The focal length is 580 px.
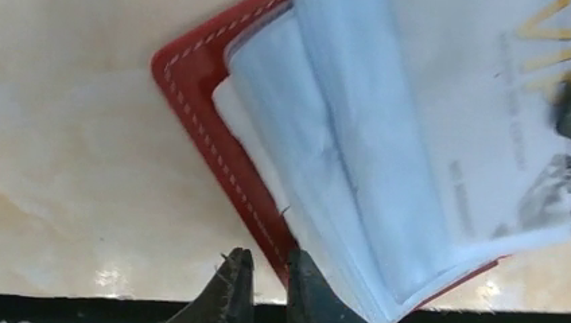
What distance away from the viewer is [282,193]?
0.147 metres

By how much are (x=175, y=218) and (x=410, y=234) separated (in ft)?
0.206

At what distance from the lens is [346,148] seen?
0.470 ft

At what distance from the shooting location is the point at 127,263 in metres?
0.155

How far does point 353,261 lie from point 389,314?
0.023 meters

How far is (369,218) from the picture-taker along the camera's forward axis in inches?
6.00

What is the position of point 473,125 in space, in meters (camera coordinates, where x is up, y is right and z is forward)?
(0.009, 0.046, 0.145)

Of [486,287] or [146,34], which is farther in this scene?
[486,287]

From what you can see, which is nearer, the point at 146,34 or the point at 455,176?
the point at 146,34

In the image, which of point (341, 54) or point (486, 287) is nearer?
point (341, 54)

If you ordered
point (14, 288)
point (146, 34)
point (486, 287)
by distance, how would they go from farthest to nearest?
point (486, 287) > point (14, 288) > point (146, 34)

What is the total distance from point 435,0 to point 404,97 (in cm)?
2.3

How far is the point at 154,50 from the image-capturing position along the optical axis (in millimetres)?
131

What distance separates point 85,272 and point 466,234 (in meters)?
0.104

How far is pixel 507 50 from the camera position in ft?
0.450

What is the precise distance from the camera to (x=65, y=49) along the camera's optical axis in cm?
12.6

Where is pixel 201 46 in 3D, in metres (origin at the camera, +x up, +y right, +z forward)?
(0.026, -0.019, 0.131)

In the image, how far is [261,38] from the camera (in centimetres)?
12.9

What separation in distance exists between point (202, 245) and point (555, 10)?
0.104 m

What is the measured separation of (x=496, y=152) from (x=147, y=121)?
0.087 meters

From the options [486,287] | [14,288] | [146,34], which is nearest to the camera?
[146,34]

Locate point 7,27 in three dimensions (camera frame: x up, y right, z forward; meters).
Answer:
(0.028, -0.059, 0.122)

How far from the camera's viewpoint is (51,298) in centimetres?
15.4
